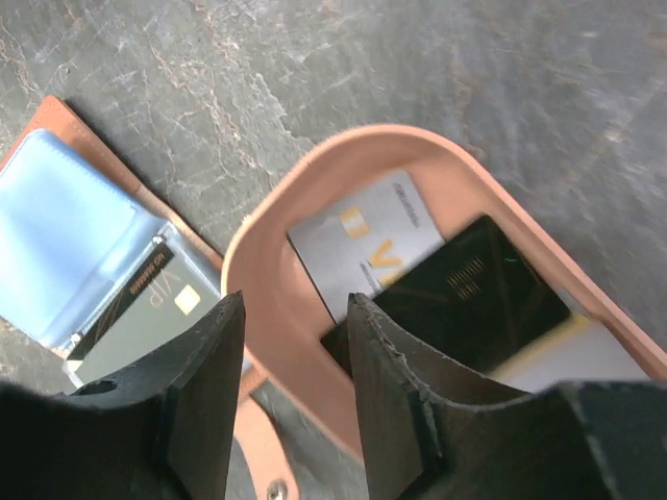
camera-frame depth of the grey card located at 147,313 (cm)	19.5
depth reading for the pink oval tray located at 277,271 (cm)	19.0
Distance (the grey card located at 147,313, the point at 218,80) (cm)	10.5
